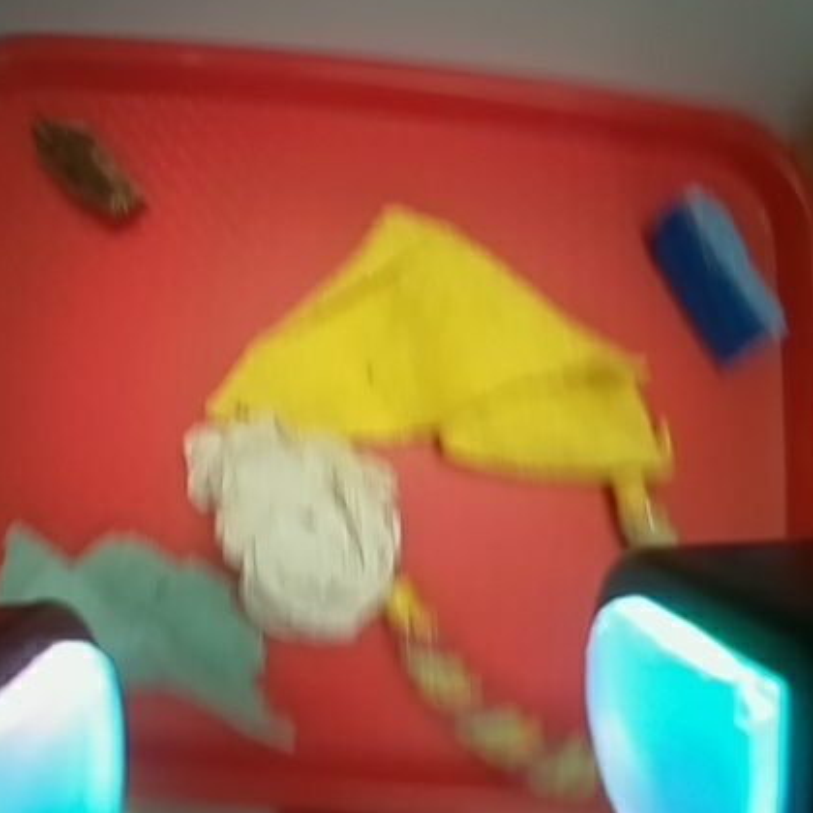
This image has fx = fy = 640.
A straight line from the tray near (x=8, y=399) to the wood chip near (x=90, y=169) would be 10.0cm long.
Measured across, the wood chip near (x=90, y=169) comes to 2.3cm.
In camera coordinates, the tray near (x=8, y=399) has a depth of 25.5cm.
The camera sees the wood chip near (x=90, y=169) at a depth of 25.8cm.
